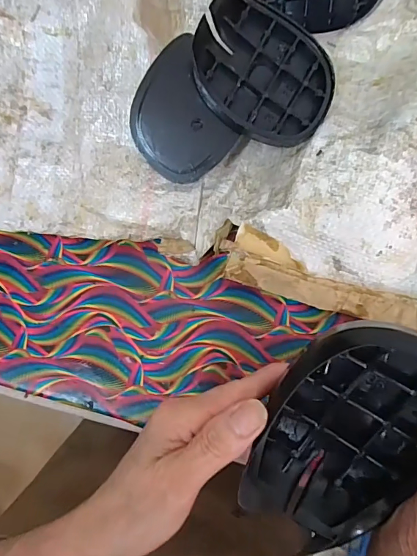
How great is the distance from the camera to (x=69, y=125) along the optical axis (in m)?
0.371

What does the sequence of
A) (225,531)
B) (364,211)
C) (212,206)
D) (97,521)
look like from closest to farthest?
(97,521), (364,211), (212,206), (225,531)

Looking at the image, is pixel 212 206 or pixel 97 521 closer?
pixel 97 521

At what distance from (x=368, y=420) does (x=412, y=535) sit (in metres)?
0.054

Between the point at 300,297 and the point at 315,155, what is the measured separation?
110mm

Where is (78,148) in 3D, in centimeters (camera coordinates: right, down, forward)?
(-11.7, -11.6, 36.8)

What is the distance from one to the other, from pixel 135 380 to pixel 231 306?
0.098 m

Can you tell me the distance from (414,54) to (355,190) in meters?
0.160

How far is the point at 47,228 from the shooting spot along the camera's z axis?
348 mm

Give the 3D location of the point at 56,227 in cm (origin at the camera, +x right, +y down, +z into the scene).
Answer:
(-13.0, -4.3, 34.8)

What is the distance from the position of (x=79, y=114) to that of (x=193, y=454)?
0.306m

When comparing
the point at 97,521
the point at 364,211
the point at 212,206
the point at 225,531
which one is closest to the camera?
the point at 97,521

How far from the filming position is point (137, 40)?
34.1 centimetres

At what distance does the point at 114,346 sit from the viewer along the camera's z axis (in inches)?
13.00

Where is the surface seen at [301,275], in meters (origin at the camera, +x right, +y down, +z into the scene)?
(0.072, -0.002, 0.315)

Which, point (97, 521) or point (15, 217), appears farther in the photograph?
point (15, 217)

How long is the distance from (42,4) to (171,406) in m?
0.350

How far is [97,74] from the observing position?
0.357 m

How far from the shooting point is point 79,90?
0.366 m

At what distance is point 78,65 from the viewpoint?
0.363 m

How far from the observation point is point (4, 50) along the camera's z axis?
37.3 centimetres

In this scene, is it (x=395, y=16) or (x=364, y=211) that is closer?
(x=364, y=211)

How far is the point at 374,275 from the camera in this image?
329 millimetres
